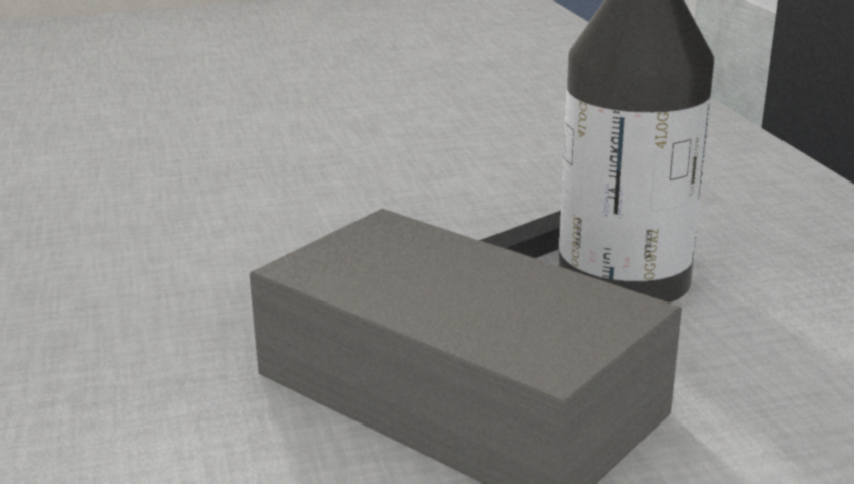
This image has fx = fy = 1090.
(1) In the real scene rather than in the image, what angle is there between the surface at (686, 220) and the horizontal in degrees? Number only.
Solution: 90
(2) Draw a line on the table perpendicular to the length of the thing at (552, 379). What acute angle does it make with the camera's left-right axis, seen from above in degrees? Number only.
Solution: 51
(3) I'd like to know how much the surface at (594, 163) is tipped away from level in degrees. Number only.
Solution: 90
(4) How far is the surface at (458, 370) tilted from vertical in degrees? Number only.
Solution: 0
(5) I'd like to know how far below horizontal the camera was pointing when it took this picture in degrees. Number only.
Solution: 26
